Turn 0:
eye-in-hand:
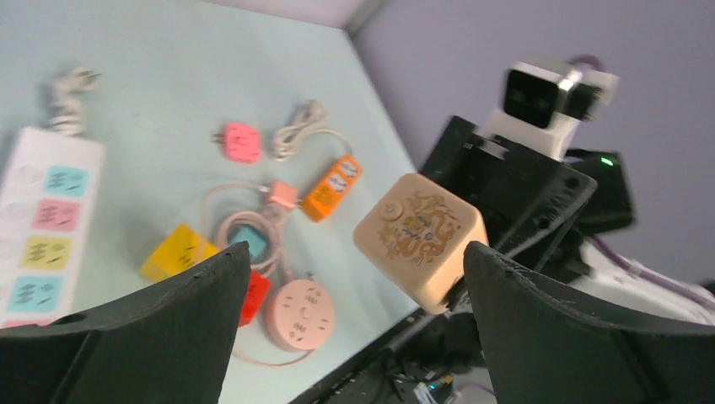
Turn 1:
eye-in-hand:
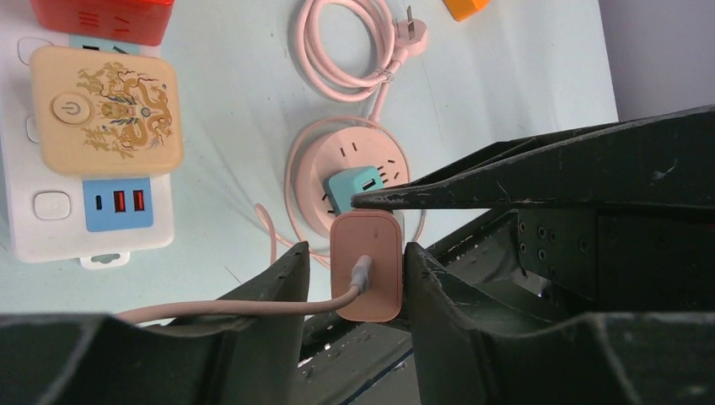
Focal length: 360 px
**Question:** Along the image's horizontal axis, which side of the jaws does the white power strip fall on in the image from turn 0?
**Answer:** Left

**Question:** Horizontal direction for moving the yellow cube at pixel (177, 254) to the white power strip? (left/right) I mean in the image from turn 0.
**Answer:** Left

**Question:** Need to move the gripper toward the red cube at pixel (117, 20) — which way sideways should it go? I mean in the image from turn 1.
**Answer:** Left

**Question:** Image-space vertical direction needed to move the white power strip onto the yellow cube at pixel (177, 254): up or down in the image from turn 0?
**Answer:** Down

